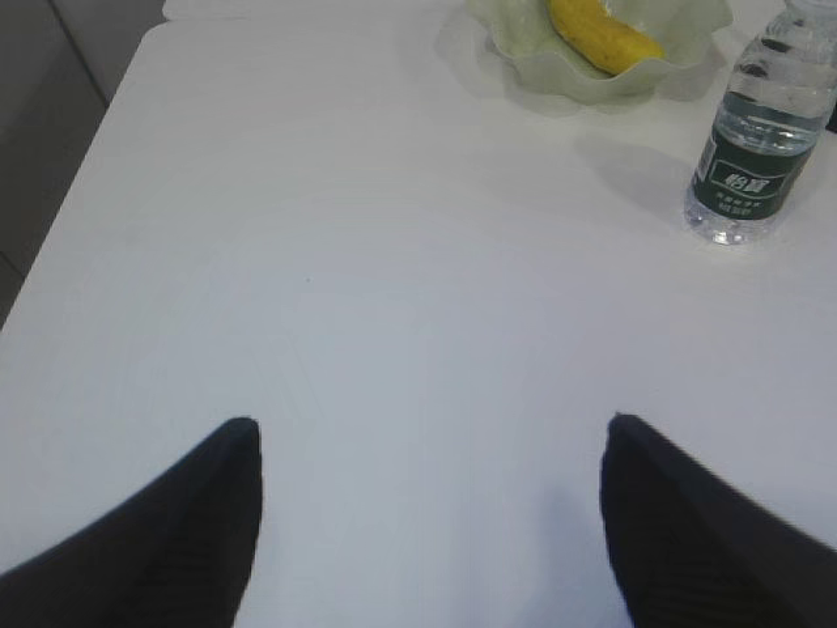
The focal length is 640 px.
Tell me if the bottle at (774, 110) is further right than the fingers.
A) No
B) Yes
B
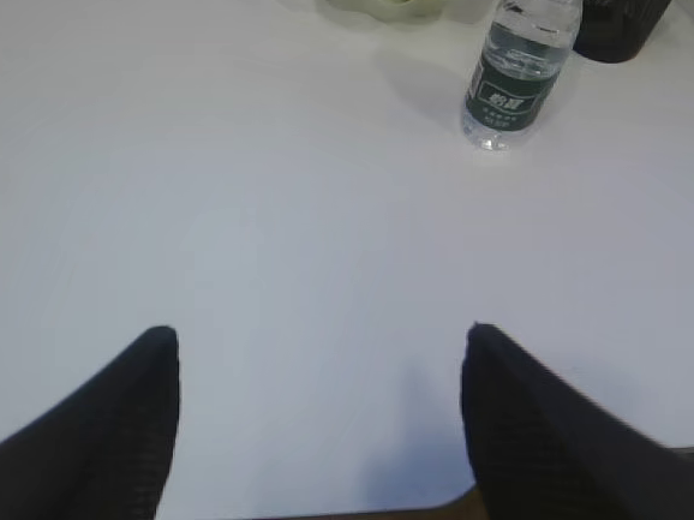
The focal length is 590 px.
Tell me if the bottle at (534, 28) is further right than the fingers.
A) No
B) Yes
B
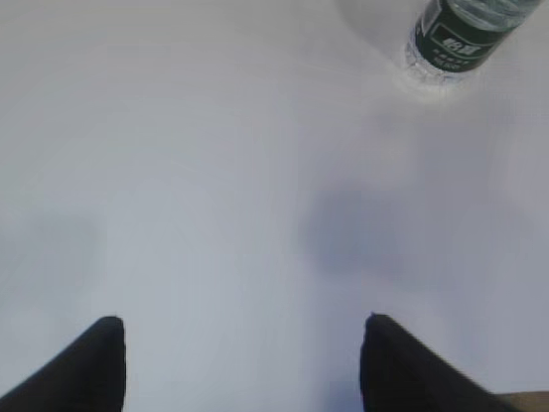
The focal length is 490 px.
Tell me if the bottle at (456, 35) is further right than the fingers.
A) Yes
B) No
A
